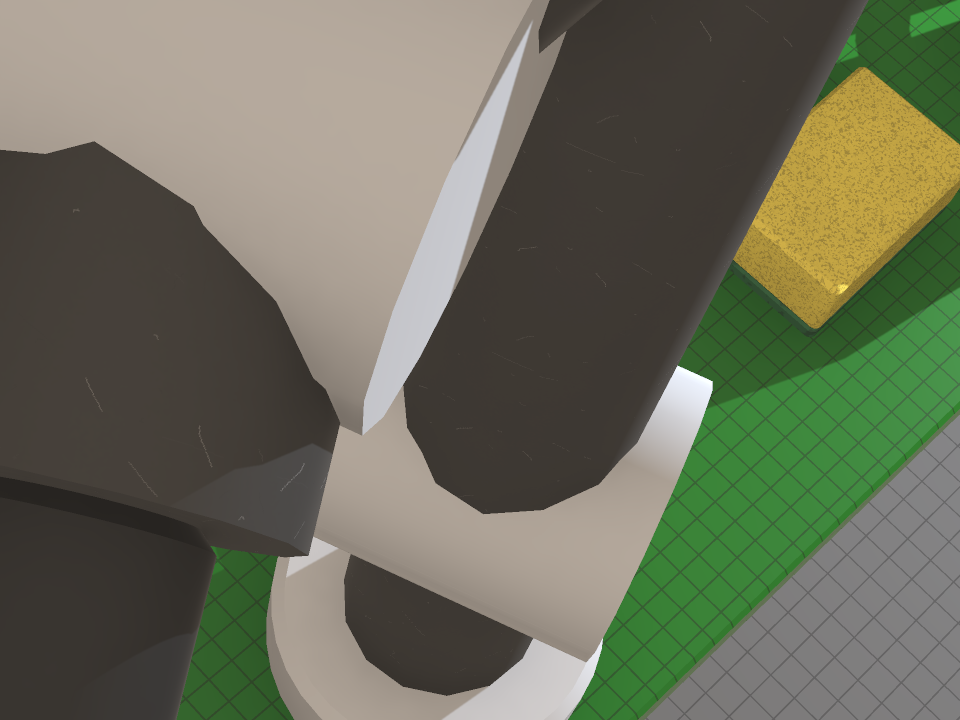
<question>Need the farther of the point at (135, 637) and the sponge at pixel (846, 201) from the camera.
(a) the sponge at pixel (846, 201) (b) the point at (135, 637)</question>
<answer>(a) the sponge at pixel (846, 201)</answer>
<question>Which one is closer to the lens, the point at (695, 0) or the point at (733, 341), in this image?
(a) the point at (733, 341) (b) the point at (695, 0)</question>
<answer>(b) the point at (695, 0)</answer>
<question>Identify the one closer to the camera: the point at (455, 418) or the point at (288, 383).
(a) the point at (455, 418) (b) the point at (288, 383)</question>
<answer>(b) the point at (288, 383)</answer>
